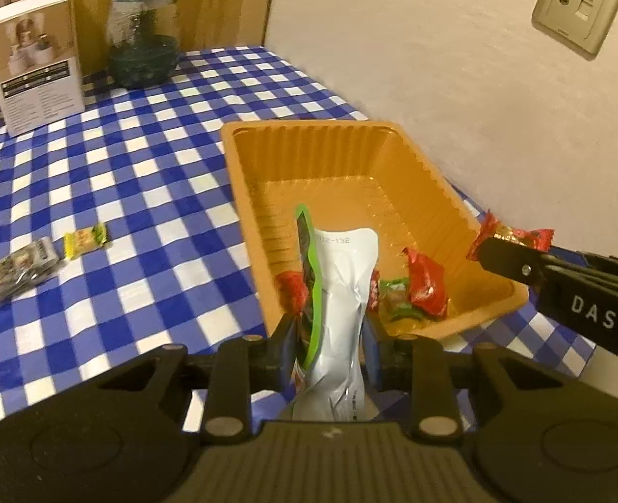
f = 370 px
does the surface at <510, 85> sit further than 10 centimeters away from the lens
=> Yes
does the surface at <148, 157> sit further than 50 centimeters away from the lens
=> No
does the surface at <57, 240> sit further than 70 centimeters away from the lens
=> No
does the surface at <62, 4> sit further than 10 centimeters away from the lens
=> Yes
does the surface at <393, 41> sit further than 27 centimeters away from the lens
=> Yes
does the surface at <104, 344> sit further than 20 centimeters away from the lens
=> Yes
